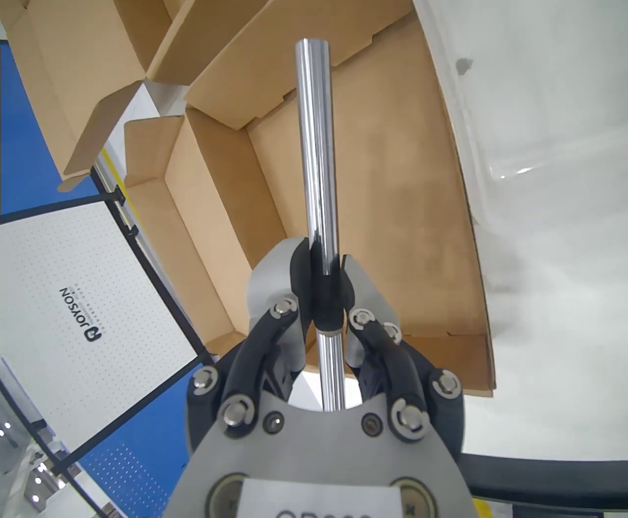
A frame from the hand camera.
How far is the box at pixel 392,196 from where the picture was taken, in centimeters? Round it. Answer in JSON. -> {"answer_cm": 23}
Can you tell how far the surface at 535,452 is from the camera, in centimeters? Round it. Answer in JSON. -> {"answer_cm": 24}
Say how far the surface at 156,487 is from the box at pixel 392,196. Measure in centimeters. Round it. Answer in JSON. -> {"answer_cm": 213}
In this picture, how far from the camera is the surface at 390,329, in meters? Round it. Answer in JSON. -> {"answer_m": 0.09}
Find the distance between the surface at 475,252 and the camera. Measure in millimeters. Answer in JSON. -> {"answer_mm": 207}
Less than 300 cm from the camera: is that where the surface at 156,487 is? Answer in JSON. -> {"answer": true}
